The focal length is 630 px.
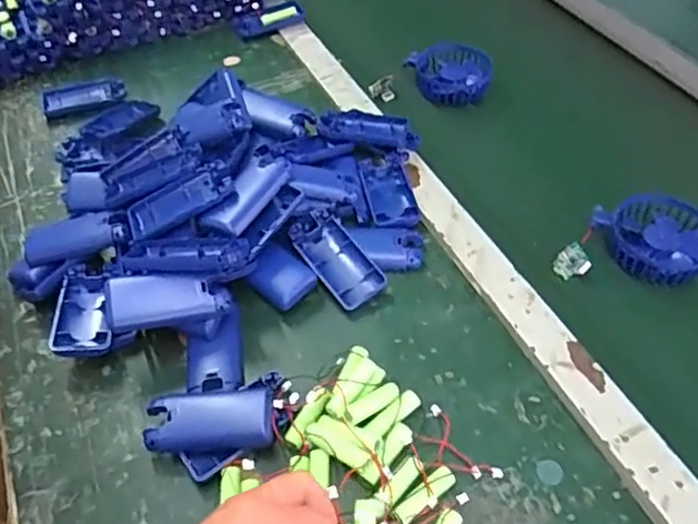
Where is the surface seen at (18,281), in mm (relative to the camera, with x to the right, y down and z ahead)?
(-290, 17, 546)

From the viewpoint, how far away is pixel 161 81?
0.767m

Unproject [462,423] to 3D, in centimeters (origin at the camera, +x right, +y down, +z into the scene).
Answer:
(8.4, 12.0, 47.0)

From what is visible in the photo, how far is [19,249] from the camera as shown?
1.975ft

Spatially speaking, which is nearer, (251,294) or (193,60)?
(251,294)

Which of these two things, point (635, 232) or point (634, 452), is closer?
point (634, 452)

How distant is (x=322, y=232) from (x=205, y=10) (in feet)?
1.450

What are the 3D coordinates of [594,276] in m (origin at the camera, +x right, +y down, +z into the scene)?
(0.221, 0.013, 0.570)

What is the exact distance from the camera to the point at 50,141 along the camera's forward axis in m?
0.706

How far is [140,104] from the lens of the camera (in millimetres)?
726

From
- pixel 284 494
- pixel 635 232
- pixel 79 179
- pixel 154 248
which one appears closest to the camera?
pixel 284 494

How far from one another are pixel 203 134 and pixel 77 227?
0.152 m

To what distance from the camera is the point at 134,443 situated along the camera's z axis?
1.546 feet

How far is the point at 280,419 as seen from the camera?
463 millimetres

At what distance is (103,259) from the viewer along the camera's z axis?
0.571 m

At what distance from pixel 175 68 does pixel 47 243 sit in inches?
13.16

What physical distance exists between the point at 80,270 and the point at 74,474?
0.587 ft

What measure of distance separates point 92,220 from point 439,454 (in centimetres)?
35.8

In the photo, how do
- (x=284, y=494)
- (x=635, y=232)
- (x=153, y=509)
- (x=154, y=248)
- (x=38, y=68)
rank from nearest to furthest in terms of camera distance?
1. (x=284, y=494)
2. (x=153, y=509)
3. (x=154, y=248)
4. (x=635, y=232)
5. (x=38, y=68)

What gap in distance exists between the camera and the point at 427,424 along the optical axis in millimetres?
471

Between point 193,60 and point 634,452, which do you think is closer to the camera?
point 634,452

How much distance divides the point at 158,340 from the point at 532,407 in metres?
0.312

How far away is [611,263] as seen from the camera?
574 mm
